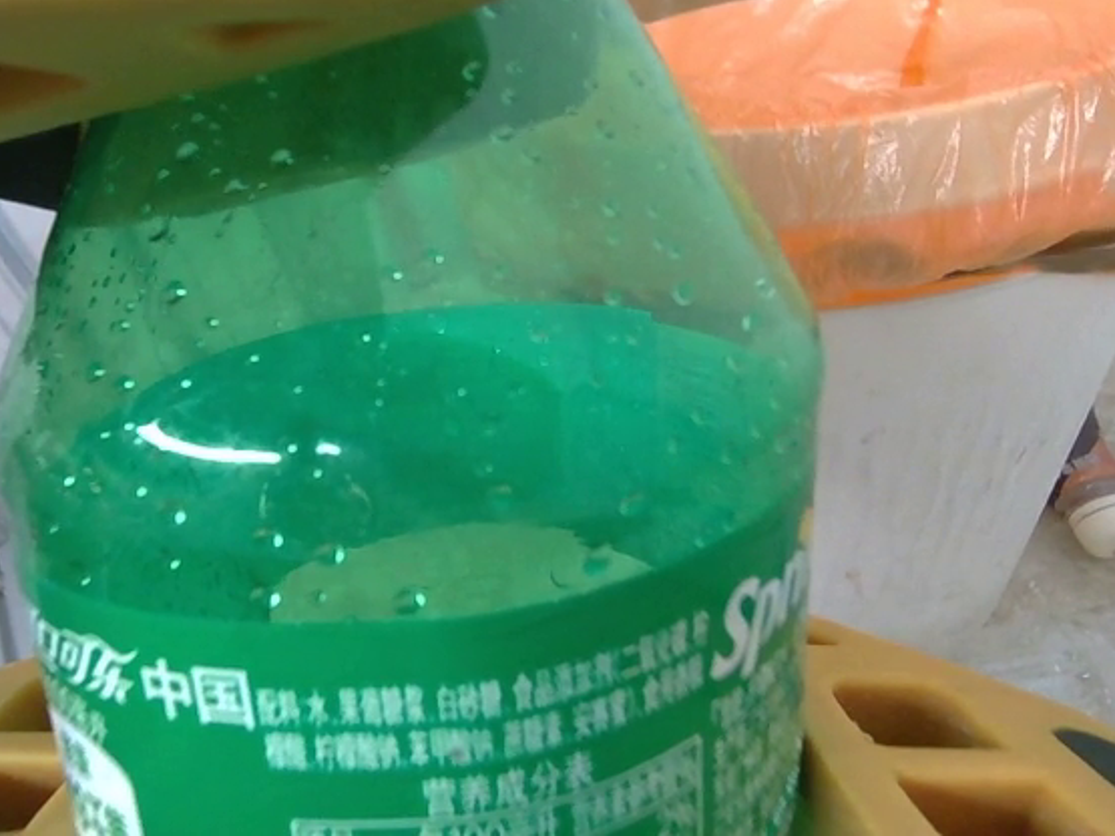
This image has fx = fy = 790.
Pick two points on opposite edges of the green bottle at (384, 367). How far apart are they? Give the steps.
True size ≈ 5.8 cm
Edge pixels: (7, 367), (818, 367)
Apparent size = 818 − 7 = 811 px
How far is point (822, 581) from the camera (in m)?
0.301
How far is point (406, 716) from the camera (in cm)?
4.0
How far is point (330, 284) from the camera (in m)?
0.046
